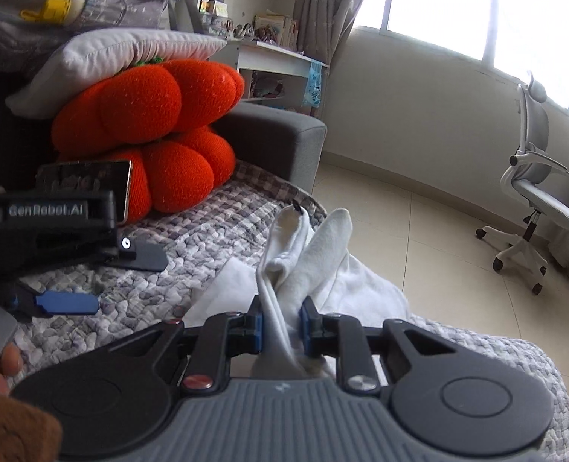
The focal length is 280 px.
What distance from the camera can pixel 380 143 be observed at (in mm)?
1850

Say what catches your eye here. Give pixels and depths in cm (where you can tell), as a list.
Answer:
- orange cushion [154,135]: 36.9 cm
- grey quilted cover [211,244]: 37.6 cm
- white office chair [534,195]
- white garment [365,286]

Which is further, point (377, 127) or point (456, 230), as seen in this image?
point (377, 127)

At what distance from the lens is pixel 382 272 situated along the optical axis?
1.053m

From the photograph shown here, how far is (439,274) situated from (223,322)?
122.1 centimetres

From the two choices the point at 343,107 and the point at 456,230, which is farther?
the point at 343,107

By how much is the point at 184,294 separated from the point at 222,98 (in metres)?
0.300

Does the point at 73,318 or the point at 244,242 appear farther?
the point at 244,242

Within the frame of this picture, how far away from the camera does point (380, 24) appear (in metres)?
1.467

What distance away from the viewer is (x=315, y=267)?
152 mm

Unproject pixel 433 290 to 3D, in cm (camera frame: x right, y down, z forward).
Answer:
(59.3, 23.5, 98.7)

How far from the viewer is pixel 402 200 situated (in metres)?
1.718

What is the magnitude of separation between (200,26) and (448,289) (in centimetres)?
122.9

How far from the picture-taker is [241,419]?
0.045 m

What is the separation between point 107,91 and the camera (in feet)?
0.971

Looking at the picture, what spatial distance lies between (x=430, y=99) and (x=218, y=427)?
2046 millimetres

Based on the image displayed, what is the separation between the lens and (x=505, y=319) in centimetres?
86.9

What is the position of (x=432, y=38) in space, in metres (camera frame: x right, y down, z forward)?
(1.017, -1.318, 1.380)
